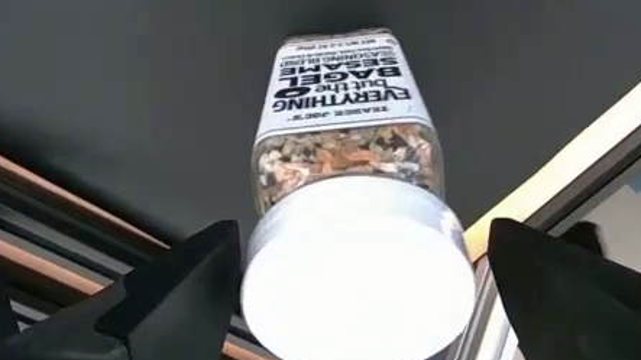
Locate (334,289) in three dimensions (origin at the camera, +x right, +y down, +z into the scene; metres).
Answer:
(0.003, 0.020, 0.088)

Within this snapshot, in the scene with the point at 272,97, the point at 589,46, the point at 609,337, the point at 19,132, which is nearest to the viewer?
the point at 609,337

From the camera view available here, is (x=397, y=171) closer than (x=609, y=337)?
No

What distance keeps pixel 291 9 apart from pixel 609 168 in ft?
0.477

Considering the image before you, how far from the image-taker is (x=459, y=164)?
0.645 ft

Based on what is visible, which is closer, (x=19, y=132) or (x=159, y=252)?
(x=19, y=132)

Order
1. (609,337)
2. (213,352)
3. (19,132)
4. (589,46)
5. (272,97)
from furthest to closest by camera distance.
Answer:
1. (19,132)
2. (589,46)
3. (272,97)
4. (213,352)
5. (609,337)

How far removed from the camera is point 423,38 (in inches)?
6.53

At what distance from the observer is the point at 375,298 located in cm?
8.9

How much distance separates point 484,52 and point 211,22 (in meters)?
0.099

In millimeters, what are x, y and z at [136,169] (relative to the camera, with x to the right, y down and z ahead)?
(-79, -4, 200)

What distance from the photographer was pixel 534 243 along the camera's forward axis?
8.7cm

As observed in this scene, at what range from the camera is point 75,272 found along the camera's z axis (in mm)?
209

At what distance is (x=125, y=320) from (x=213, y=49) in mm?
127

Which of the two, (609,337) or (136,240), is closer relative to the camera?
(609,337)

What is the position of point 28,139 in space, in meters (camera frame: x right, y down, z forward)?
(-0.122, -0.017, 0.192)

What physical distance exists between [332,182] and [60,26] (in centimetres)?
13.5

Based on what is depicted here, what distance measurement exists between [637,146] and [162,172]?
0.197 m

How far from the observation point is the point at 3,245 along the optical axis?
0.683 feet

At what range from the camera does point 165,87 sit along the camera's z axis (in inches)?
7.00

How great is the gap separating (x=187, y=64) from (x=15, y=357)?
0.146m

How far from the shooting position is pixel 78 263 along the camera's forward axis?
0.206 m

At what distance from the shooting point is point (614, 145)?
189 mm
